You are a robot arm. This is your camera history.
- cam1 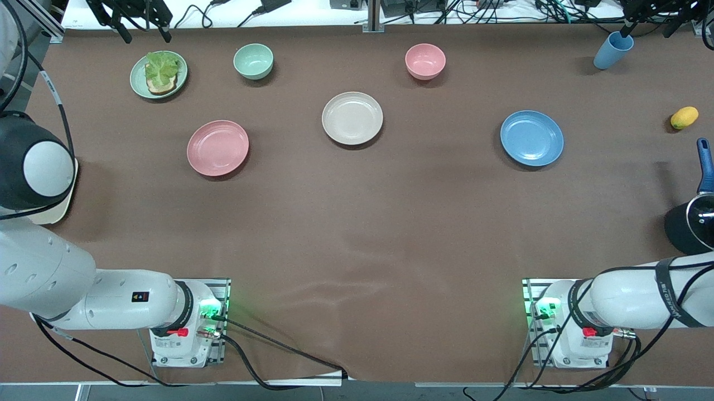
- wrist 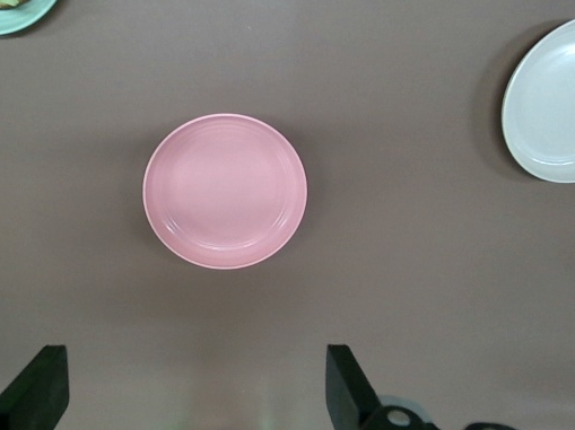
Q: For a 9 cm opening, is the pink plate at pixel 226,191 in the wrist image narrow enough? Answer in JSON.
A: {"estimate": false}
